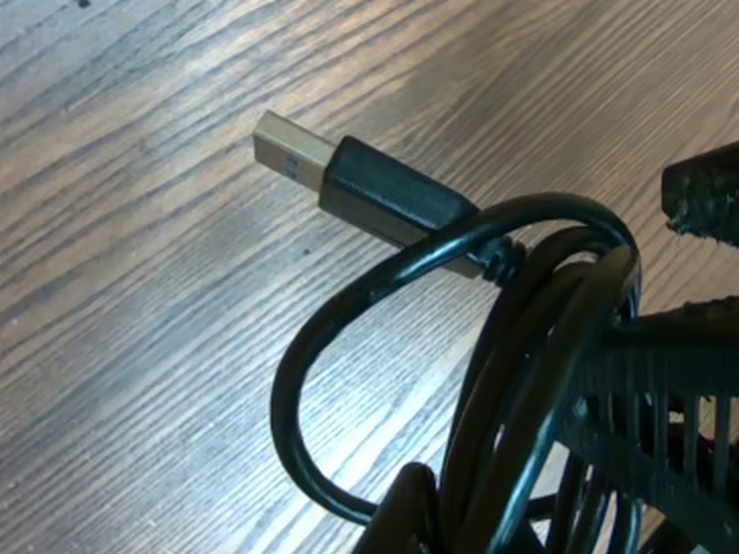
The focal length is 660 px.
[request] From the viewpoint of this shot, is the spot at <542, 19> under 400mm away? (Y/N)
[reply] Y
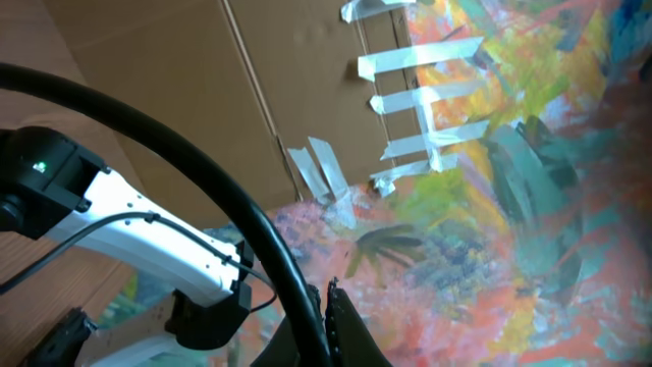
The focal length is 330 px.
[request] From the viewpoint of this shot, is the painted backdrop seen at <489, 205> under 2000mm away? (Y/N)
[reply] Y
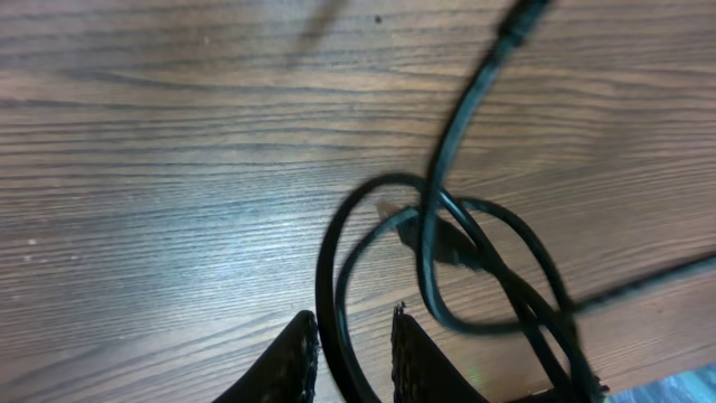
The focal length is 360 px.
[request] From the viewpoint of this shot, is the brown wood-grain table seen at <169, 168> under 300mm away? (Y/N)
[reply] Y
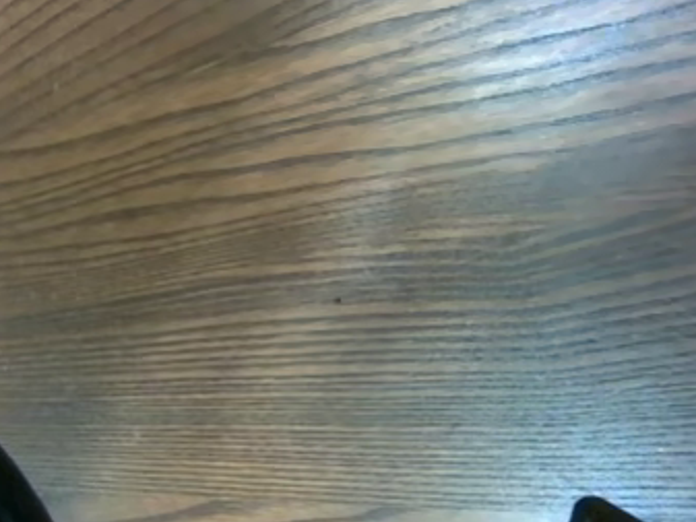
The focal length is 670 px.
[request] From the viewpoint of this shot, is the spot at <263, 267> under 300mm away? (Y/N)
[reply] Y
